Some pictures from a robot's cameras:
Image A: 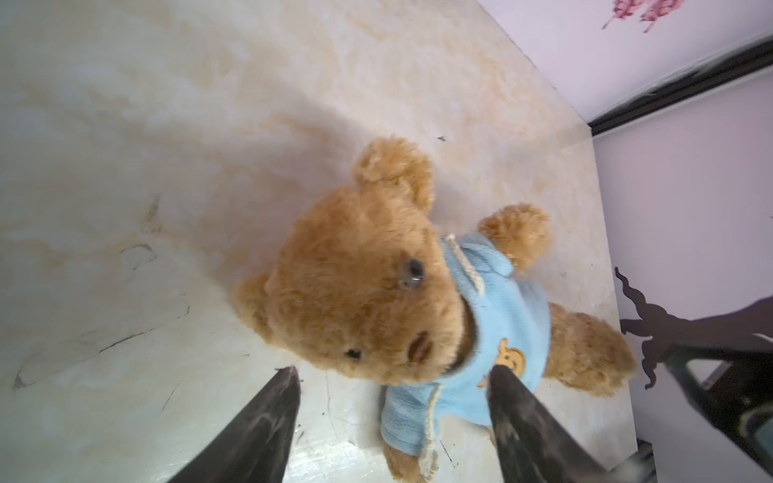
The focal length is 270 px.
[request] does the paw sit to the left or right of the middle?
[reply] right
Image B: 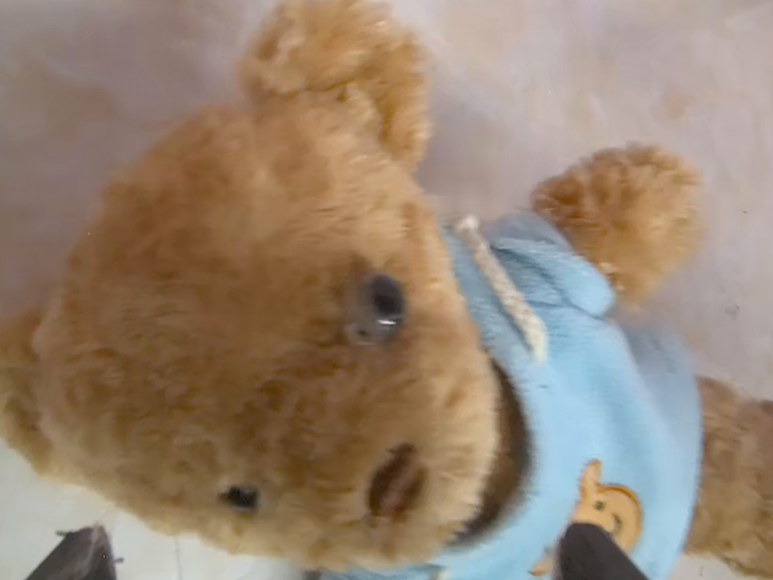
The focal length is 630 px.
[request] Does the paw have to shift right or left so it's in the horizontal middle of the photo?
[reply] left
